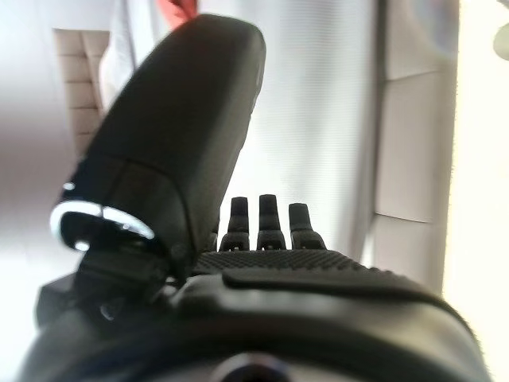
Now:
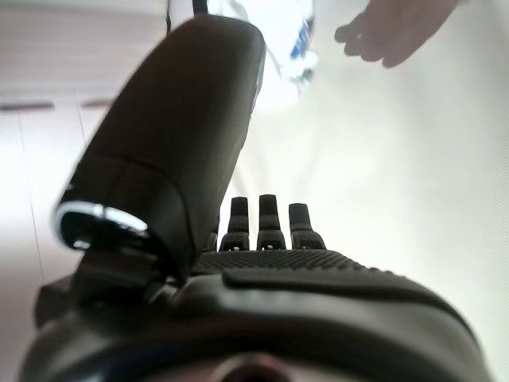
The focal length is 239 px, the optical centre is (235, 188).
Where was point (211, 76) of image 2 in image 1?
on the gripper
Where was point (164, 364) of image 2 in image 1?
on the gripper
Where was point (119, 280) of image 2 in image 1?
on the gripper
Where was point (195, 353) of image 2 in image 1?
on the gripper
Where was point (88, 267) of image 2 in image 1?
on the gripper
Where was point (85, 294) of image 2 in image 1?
on the gripper
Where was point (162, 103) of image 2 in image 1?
on the gripper
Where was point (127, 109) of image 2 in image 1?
on the gripper
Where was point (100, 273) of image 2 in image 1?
on the gripper
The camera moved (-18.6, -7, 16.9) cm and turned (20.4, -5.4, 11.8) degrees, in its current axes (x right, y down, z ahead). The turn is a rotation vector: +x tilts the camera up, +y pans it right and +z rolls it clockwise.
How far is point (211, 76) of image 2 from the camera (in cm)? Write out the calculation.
In image 1: it moves with the camera, so can't triangulate
Depth by eye ≈ 6.8 cm
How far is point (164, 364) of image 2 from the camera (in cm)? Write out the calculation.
In image 1: it moves with the camera, so can't triangulate
Depth by eye ≈ 4.4 cm
